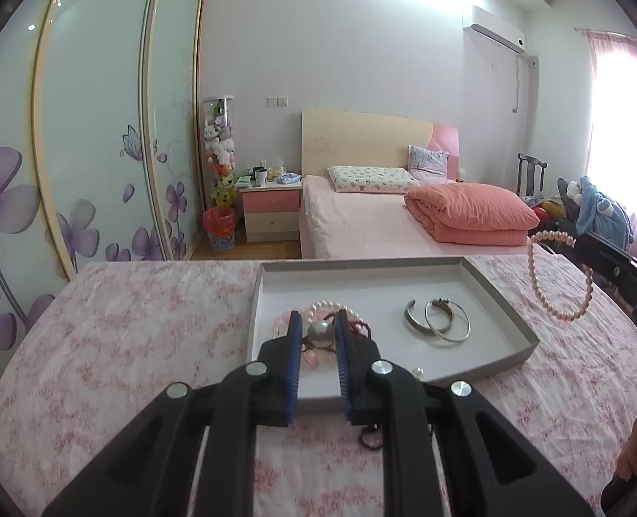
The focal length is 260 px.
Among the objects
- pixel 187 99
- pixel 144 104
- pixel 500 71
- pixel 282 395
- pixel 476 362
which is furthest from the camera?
pixel 500 71

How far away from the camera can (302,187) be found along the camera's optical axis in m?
1.928

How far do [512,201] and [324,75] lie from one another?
5.602 ft

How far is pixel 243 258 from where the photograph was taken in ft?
6.068

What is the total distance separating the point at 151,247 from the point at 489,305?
1.560 m

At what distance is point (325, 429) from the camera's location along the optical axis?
188mm

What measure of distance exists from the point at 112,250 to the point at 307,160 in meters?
1.613

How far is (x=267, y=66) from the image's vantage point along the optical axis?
5.492 ft

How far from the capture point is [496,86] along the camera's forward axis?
1.829 m

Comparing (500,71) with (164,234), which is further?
(500,71)

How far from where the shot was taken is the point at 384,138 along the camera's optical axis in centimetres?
202.4

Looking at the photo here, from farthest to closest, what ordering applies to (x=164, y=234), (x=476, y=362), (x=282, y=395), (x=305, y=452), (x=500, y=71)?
(x=500, y=71), (x=164, y=234), (x=476, y=362), (x=305, y=452), (x=282, y=395)

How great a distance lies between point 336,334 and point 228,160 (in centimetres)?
205.1

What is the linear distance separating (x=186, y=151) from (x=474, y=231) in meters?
1.993

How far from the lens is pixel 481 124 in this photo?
2056 millimetres

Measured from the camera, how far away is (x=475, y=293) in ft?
1.136

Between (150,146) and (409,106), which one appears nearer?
(150,146)

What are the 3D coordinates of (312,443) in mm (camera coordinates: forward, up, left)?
(177, -154, 5)

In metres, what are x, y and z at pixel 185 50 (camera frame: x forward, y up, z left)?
(1.286, 1.558, 1.000)

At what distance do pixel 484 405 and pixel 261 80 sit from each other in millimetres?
2308

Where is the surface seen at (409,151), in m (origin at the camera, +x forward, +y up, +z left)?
(2.044, 0.939, -0.793)

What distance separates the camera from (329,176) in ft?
6.924

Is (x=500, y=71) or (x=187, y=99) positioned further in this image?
(x=500, y=71)
